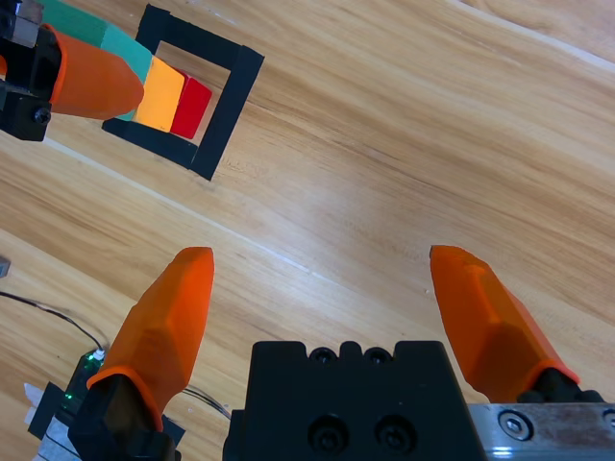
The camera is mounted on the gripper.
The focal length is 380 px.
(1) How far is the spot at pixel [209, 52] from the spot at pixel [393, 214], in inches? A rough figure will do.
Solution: Estimated: 7 in.
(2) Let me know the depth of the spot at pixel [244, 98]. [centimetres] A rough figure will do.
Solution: Approximately 29 cm.
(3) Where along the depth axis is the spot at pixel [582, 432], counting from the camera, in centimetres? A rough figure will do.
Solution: I'd estimate 7 cm.
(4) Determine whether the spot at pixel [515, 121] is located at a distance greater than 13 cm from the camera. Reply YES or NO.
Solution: YES
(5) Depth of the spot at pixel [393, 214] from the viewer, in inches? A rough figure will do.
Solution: I'd say 11 in.
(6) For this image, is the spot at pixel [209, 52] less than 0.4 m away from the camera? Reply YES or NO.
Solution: YES
